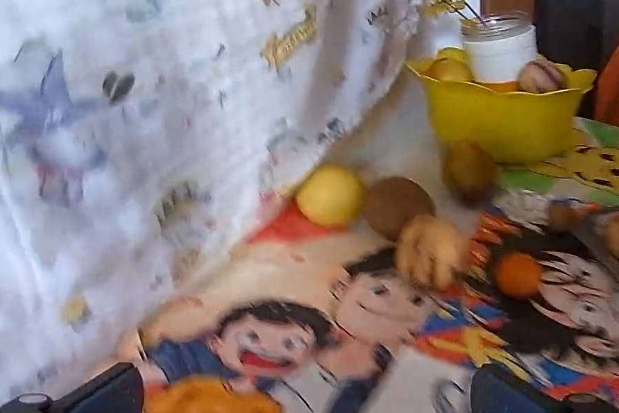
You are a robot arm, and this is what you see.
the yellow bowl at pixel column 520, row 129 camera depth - 48 centimeters.
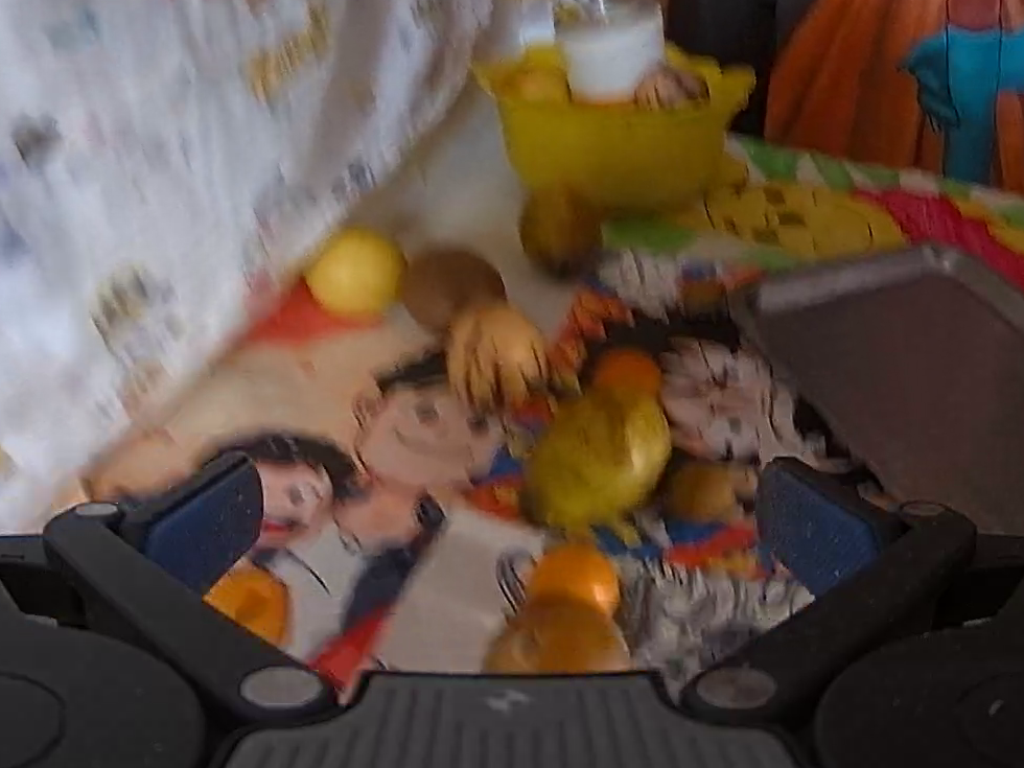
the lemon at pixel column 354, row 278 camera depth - 43 centimeters.
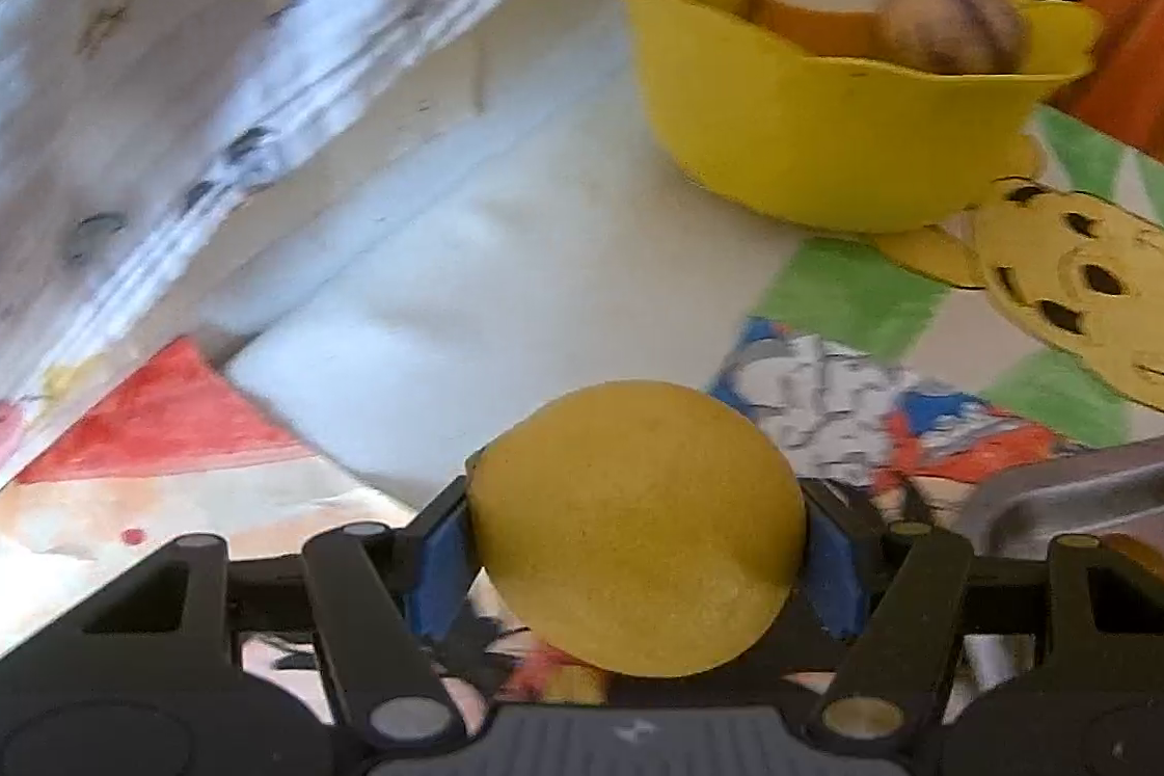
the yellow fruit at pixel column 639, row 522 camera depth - 11 centimeters.
